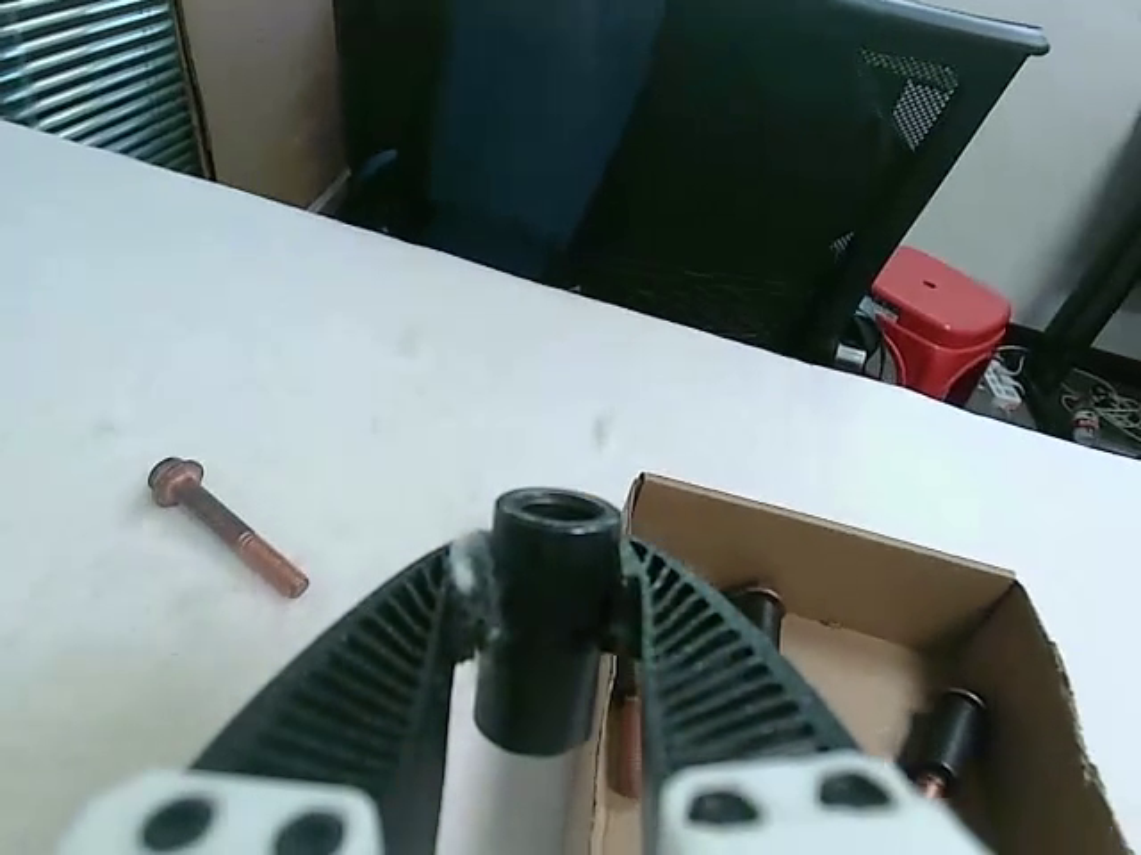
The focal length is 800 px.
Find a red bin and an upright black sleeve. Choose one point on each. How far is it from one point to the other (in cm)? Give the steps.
Red bin: pixel (936, 314), depth ≈ 176.0 cm
Upright black sleeve: pixel (539, 613), depth ≈ 12.3 cm
Difference in the image plane ≈ 82.1 cm
Depth difference = 176.0 - 12.3 = 163.7 cm
Total distance = √(difference in the image plane² + depth difference²) = √(82.1² + 163.7²) = 183.1 cm
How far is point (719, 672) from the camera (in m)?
0.097
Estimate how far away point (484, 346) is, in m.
0.472
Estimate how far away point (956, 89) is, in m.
0.582
